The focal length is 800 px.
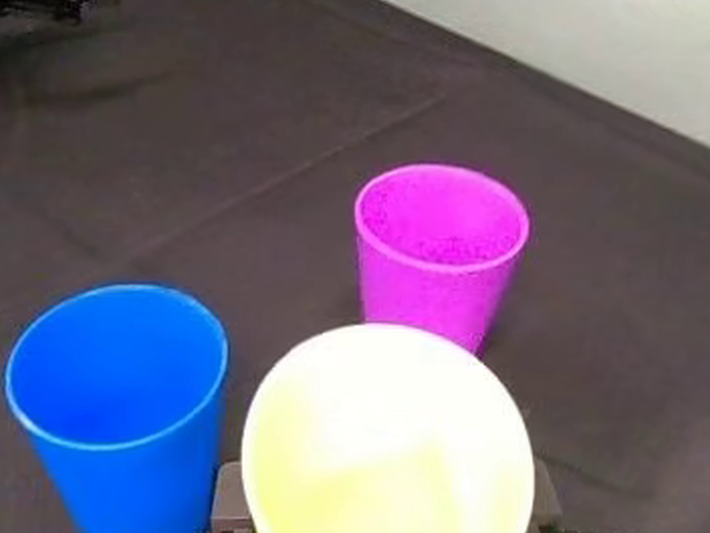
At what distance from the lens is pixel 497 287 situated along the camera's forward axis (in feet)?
0.967

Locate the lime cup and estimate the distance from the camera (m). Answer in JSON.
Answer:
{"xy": [384, 481], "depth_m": 0.189}

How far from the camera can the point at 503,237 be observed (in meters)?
0.312

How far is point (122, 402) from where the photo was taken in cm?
28.1

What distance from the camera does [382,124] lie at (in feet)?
1.649

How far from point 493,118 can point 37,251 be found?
29.3 cm

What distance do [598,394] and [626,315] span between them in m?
0.056

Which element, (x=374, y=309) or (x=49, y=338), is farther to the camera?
(x=374, y=309)

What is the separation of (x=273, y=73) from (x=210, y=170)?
0.124 m

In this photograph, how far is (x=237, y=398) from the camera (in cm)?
32.9

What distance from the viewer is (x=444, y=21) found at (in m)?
0.976

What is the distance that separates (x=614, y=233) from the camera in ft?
1.418

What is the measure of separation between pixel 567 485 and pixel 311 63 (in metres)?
0.358

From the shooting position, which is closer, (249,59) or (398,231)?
(398,231)

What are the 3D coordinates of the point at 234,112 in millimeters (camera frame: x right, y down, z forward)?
(-77, -99, 504)

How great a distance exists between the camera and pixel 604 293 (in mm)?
394

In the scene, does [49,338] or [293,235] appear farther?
[293,235]

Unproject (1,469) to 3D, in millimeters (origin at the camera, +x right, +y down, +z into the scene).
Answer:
(-133, 76, 294)
